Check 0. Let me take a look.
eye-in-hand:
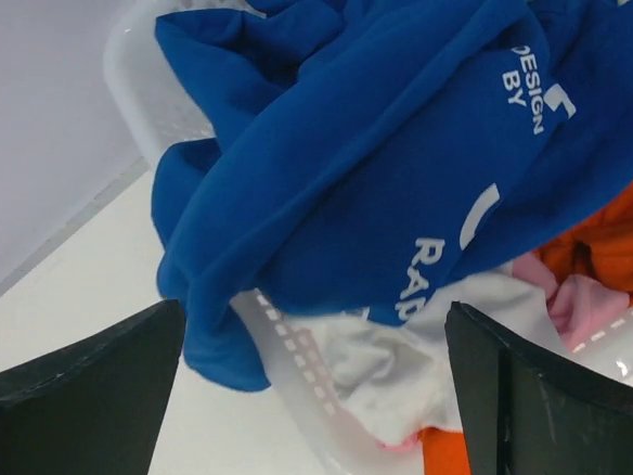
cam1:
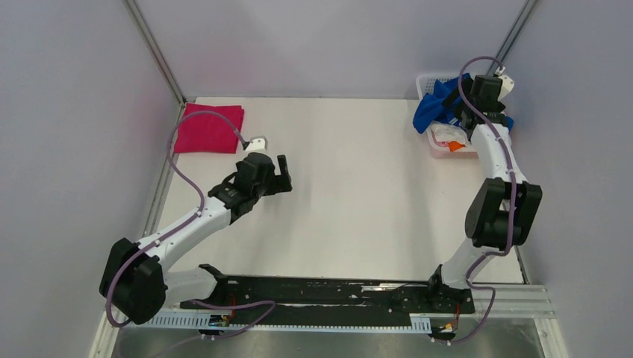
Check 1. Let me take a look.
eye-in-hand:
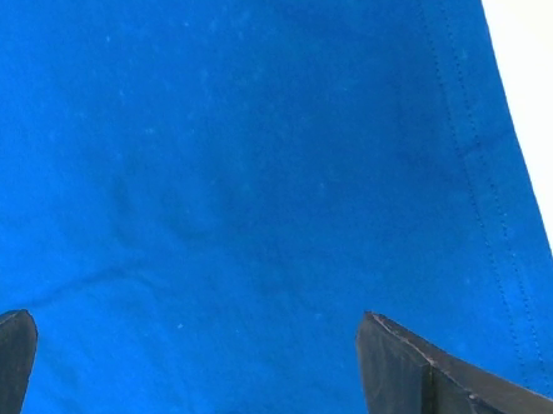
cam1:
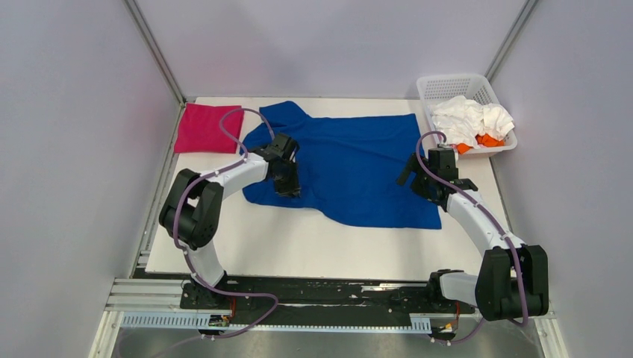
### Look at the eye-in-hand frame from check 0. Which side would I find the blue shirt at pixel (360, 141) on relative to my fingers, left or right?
I'd say right.

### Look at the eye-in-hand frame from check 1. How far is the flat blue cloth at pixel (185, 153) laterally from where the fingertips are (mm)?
4mm to the left, roughly.

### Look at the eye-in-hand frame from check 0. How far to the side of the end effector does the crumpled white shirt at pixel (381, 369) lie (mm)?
It's 32mm to the right.

